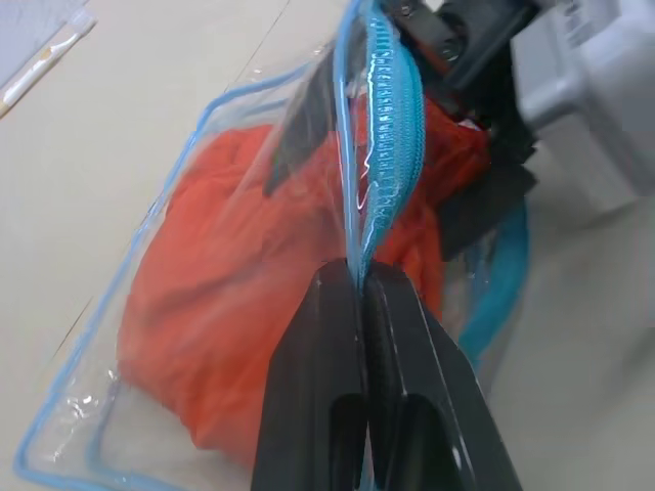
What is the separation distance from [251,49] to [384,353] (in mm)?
314

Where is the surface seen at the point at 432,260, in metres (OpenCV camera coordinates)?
(0.031, 0.004, 0.120)

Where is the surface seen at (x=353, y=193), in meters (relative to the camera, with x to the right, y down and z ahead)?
(0.006, -0.013, 0.097)

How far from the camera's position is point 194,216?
0.174m

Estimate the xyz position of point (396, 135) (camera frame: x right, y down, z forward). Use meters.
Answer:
(0.016, -0.027, 0.096)

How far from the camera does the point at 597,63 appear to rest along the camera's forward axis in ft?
0.266

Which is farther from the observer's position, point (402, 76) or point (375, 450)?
point (402, 76)

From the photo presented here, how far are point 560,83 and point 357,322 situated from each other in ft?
0.225

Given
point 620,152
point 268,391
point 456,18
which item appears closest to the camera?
point 268,391

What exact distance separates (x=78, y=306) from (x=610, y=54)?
27.7 cm

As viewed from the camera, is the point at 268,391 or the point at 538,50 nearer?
the point at 268,391

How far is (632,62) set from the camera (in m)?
0.078

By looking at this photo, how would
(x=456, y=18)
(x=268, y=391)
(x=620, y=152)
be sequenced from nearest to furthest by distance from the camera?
(x=268, y=391)
(x=620, y=152)
(x=456, y=18)

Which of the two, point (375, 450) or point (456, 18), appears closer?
point (375, 450)

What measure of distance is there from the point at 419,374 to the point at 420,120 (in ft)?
0.214

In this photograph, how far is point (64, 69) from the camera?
0.415 metres

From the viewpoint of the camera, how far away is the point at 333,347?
0.204 ft

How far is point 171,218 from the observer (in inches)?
7.21

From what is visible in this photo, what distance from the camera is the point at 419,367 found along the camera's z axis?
0.061 metres

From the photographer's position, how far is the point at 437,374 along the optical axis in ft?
0.201

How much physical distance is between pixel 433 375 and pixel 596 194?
0.244ft

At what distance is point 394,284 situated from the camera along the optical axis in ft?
0.251
